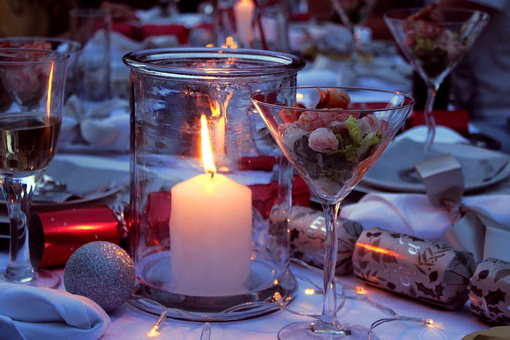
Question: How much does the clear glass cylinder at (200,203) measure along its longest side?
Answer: around 22.5 cm

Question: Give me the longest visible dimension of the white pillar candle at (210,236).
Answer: around 9.9 cm

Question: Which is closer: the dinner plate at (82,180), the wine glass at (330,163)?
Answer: the wine glass

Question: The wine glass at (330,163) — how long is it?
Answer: around 18.7 cm

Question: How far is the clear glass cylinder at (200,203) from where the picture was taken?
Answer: around 82.4 cm

